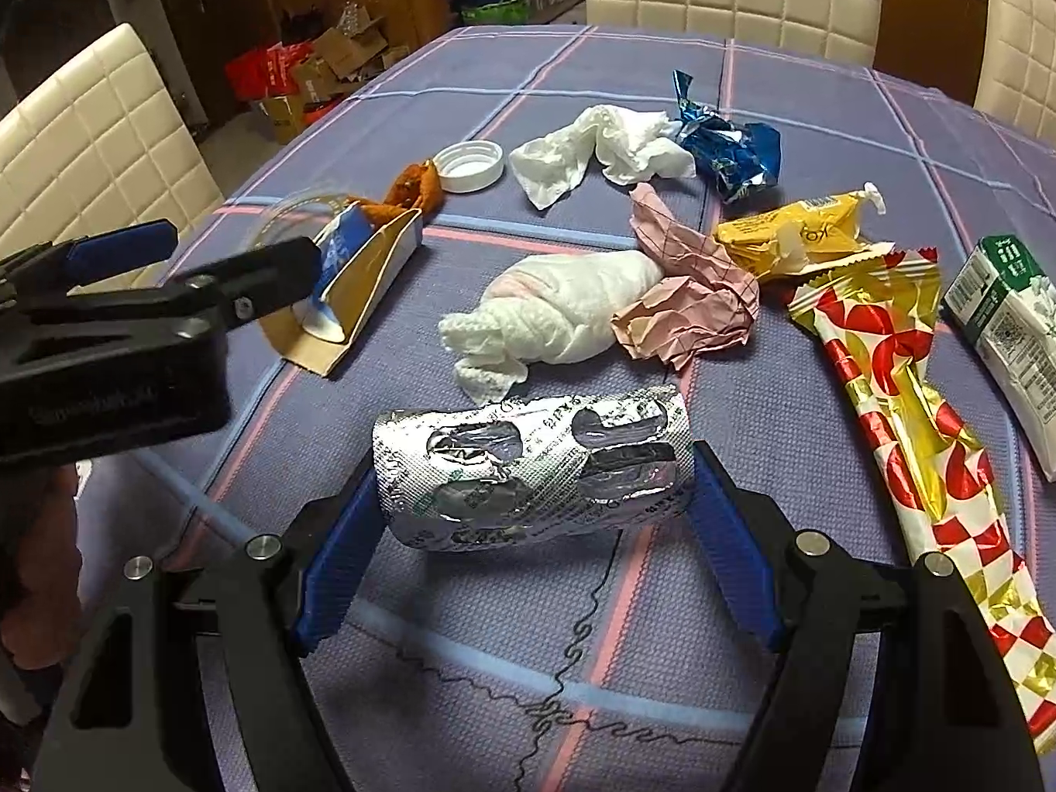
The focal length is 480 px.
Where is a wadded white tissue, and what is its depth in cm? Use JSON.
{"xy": [562, 311], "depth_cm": 15.2}
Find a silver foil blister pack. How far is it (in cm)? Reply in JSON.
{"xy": [531, 466], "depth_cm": 10.2}
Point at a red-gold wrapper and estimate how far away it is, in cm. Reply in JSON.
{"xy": [918, 443], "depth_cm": 11.5}
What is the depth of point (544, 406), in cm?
10.9
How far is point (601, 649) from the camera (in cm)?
10.5
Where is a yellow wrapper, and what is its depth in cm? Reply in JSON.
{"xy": [802, 234], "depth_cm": 17.5}
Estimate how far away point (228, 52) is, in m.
2.195
